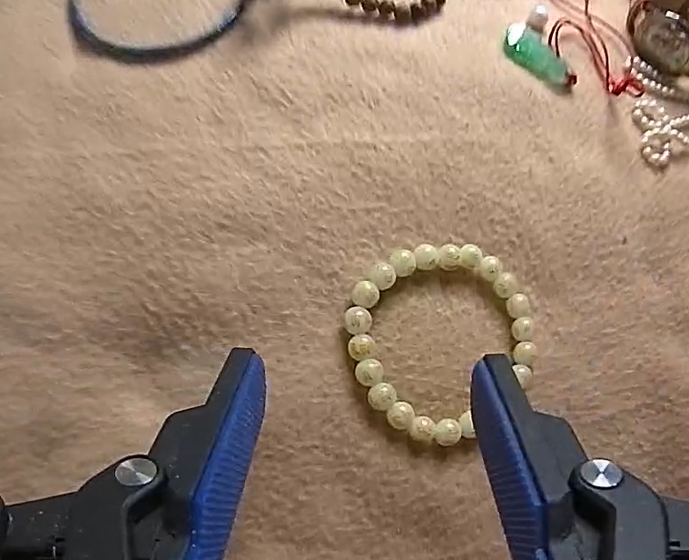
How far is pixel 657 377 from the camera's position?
17.7 cm

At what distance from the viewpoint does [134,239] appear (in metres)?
0.156

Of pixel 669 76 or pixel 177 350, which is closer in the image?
pixel 177 350

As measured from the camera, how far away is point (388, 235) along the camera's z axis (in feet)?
0.564

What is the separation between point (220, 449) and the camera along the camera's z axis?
0.291 ft

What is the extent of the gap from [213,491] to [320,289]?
0.288 feet

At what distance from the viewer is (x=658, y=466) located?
0.168 m

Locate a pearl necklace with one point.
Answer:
(678, 117)

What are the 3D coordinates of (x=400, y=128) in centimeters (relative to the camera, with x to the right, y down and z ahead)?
(1.9, -5.0, 18.2)

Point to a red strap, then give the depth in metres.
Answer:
(678,36), 0.201 metres

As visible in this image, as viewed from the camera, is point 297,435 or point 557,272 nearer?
point 297,435

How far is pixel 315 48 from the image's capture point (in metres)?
0.185

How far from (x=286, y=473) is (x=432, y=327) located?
6.1 cm

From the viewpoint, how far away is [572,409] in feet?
0.551

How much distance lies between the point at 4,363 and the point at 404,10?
0.602 ft

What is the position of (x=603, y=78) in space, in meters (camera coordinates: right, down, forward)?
(0.110, -0.084, 0.209)

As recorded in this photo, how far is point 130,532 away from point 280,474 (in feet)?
0.262

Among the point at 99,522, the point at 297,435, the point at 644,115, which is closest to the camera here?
the point at 99,522

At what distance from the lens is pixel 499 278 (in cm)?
17.2

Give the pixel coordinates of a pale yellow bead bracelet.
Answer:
(438, 344)
